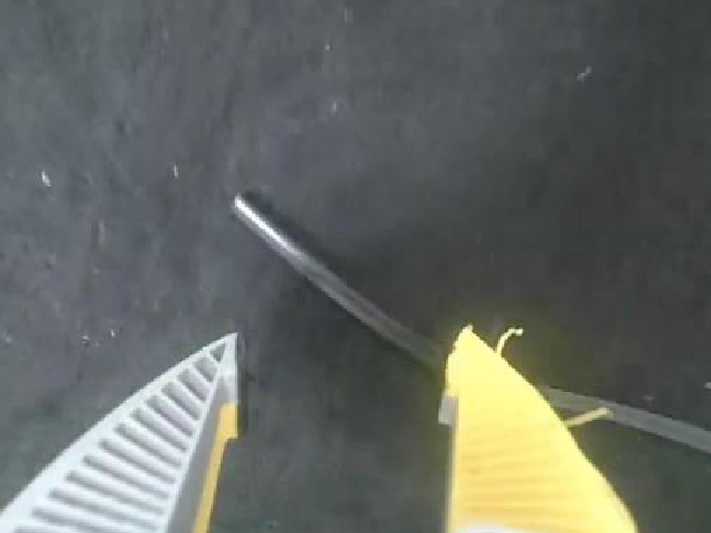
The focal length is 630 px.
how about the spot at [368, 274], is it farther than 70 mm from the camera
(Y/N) Y
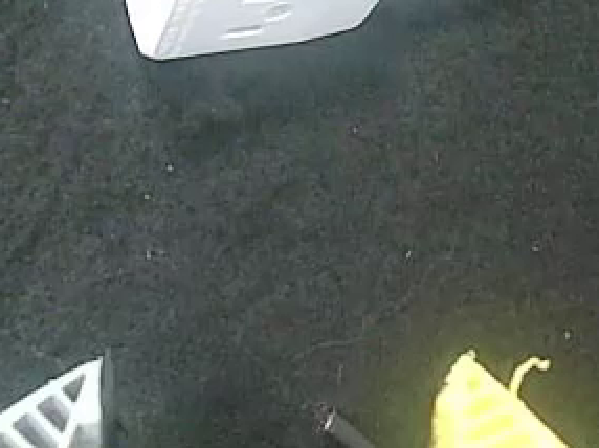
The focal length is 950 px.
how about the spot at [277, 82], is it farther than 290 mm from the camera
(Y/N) N
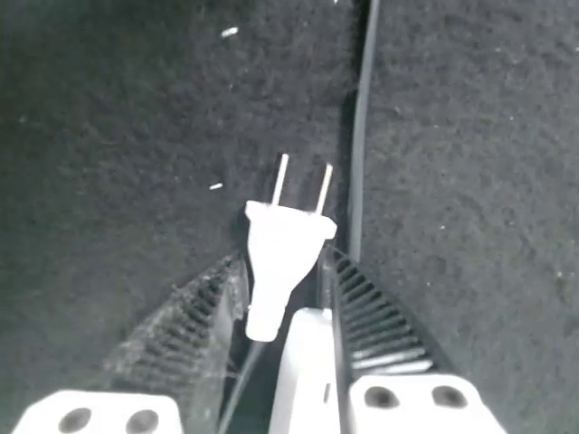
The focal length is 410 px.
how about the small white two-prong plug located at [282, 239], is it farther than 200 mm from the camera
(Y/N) N
